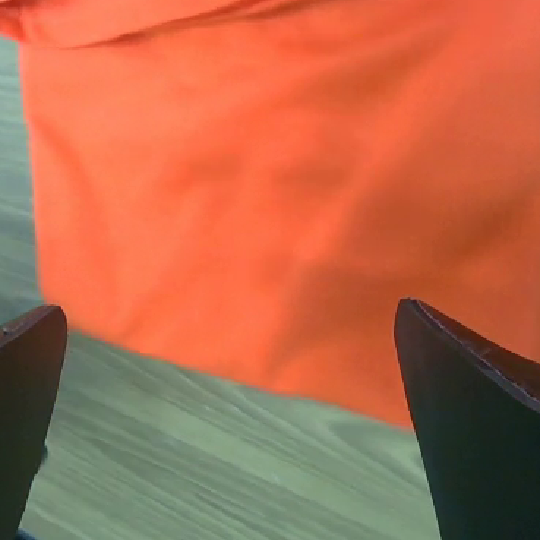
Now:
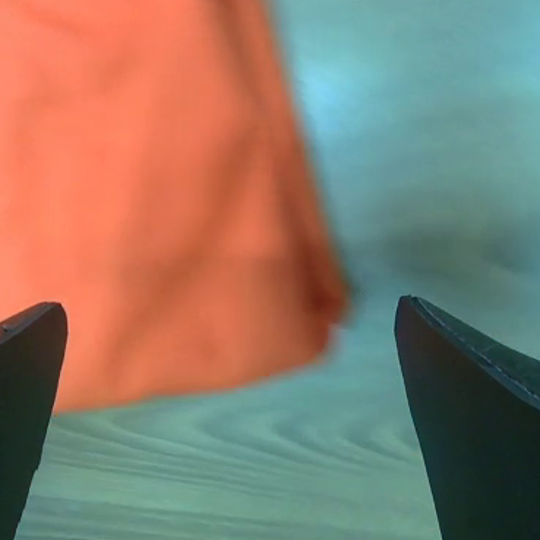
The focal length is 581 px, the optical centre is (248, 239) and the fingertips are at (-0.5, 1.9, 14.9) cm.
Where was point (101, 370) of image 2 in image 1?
[261, 353]
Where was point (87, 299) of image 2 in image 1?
[266, 282]
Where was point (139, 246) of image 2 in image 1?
[348, 250]
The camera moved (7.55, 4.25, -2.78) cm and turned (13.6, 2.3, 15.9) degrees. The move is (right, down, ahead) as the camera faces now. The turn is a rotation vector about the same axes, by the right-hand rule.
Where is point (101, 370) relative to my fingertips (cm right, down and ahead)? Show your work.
Match in image 1: (261, 353)
Lens distortion: small
Corrected for the turn = (261, 353) rotated by (-13.6, -2.3, -15.9) degrees = (291, 499)
Disparity in x = 291 − 101 = 190 px
Pixels from centre = 291 − 248 = 43 px
Depth = (focal length × move right − pixels from centre × move ahead) ÷ disparity = (581 × 7.55 − 43 × (-2.78)) ÷ 190 = (4386.55 − (-119.54)) ÷ 190 = 4506.09 ÷ 190 = 23.7 cm
Right of the camera = (x − centre x) × depth ÷ focal length = (101 − 248) × 23.7 ÷ 581 = -6.0 cm
Down from the camera = (y − centre y) × depth ÷ focal length = (370 − 239) × 23.7 ÷ 581 = 5.3 cm
From the fingertips = (right, down, depth) − fingertips = (-6.0, 5.3, 23.7) − (-0.5, 1.9, 14.9) = (-5.5, 3.4, 8.8) cm
Would the fingertips close on that exact spot? no
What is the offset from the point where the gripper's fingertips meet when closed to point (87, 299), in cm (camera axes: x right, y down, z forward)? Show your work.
Match in image 1: (266, 282)
Lens distortion: small
Corrected for the turn = (266, 282) rotated by (-13.6, -2.3, -15.9) degrees = (274, 420)
Disparity in x = 274 − 87 = 187 px
Pixels from centre = 274 − 248 = 26 px
Depth = (focal length × move right − pixels from centre × move ahead) ÷ disparity = (581 × 7.55 − 26 × (-2.78)) ÷ 187 = (4386.55 − (-72.28)) ÷ 187 = 4458.83 ÷ 187 = 23.8 cm
Right of the camera = (x − centre x) × depth ÷ focal length = (87 − 248) × 23.8 ÷ 581 = -6.6 cm
Down from the camera = (y − centre y) × depth ÷ focal length = (299 − 239) × 23.8 ÷ 581 = 2.5 cm
From the fingertips = (right, down, depth) − fingertips = (-6.6, 2.5, 23.8) − (-0.5, 1.9, 14.9) = (-6.1, 0.6, 8.9) cm
Would the fingertips close on that exact spot? no
